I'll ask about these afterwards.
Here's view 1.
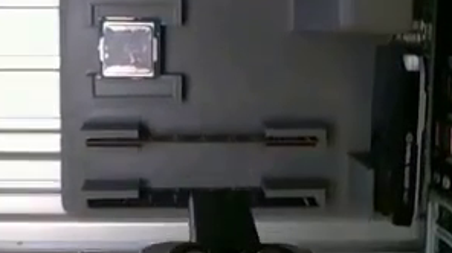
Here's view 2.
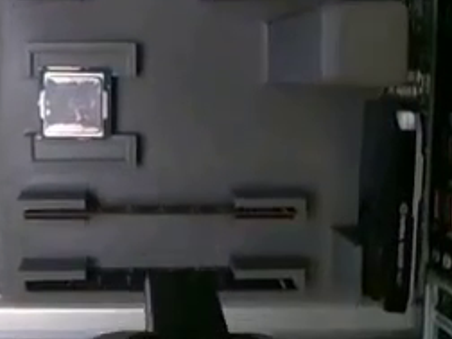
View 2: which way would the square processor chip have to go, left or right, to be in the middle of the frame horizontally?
right
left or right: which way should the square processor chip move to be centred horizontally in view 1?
right
